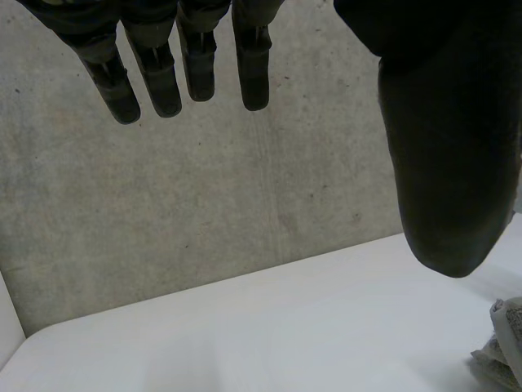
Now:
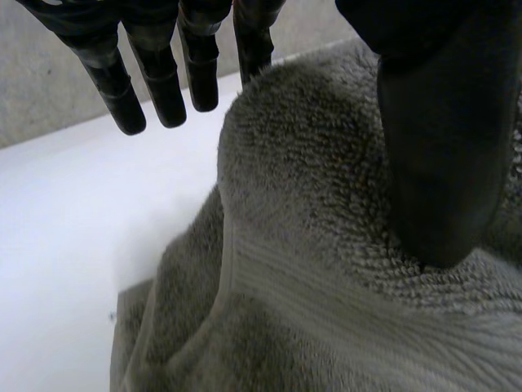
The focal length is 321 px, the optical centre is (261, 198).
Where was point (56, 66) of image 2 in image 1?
[192, 242]
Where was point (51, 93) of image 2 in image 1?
[183, 262]
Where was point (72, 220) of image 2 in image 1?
out of view
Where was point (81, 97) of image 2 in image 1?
[205, 266]
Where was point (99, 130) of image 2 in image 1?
[215, 302]
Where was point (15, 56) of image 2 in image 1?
[167, 235]
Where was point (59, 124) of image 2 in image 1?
[183, 286]
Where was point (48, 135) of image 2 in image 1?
[172, 296]
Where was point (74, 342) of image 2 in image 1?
out of view
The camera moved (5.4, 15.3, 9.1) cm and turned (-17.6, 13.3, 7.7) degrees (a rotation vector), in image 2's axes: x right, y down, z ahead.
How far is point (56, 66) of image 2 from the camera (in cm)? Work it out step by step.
Match in image 1: (192, 242)
Lens distortion: small
With the camera's turn undone = (192, 242) rotated by (17.6, -13.3, -7.7) degrees = (108, 157)
Shift in y = 157 − 66 = 91 px
Pixels from centre = 157 − 198 = -41 px
Depth = (focal length × move down − pixels from centre × move ahead) / shift = (321 × 15.3 − (-41) × 9.1) / 91 = (4911.3 − (-373.1)) / 91 = 5284.4 / 91 = 58.1 cm
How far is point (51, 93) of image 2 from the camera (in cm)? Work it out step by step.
Match in image 1: (183, 262)
Lens distortion: small
With the camera's turn undone = (183, 262) rotated by (17.6, -13.3, -7.7) degrees = (103, 179)
Shift in y = 179 − 93 = 86 px
Pixels from centre = 179 − 198 = -19 px
Depth = (focal length × move down − pixels from centre × move ahead) / shift = (321 × 15.3 − (-19) × 9.1) / 86 = (4911.3 − (-172.9)) / 86 = 5084.2 / 86 = 59.1 cm
